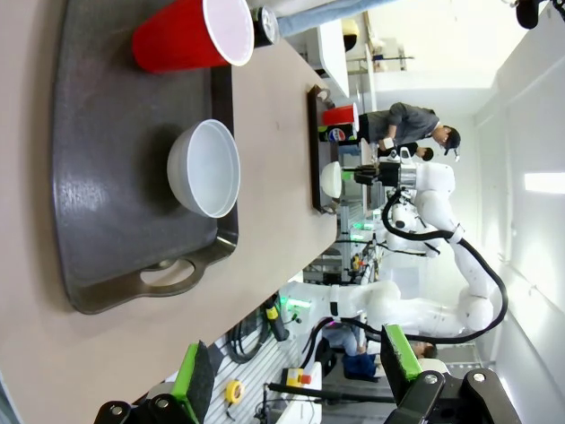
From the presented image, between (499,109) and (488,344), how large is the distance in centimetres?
301.9

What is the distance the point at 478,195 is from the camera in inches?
169.68

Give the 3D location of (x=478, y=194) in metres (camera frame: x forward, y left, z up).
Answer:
(4.308, -2.962, 0.280)

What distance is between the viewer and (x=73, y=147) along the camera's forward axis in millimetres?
236

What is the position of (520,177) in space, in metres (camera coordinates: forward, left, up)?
(2.855, -2.582, 0.379)

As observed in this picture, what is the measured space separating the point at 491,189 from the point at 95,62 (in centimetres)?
467.2

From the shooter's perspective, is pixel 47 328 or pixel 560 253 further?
pixel 560 253

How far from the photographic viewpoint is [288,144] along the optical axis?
757 mm

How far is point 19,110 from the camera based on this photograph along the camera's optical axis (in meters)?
0.182

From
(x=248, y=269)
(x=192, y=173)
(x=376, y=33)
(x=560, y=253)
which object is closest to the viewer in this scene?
(x=192, y=173)

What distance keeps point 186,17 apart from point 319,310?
3.340 feet

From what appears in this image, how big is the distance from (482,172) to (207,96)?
189.85 inches

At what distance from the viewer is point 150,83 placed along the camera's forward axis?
32.4 centimetres

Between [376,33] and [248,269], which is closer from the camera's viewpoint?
[248,269]

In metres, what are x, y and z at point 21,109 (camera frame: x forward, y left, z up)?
(0.184, 0.201, 0.080)

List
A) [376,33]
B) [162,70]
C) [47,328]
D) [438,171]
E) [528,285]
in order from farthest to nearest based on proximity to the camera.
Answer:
[376,33], [528,285], [438,171], [162,70], [47,328]

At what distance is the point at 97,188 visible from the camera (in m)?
0.264

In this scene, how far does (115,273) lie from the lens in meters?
0.284

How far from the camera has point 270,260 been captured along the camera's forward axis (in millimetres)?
646

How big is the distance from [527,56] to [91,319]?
3.679 metres

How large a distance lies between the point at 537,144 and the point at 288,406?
311.5cm

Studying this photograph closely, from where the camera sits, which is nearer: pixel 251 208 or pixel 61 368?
pixel 61 368

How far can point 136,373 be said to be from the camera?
0.299m
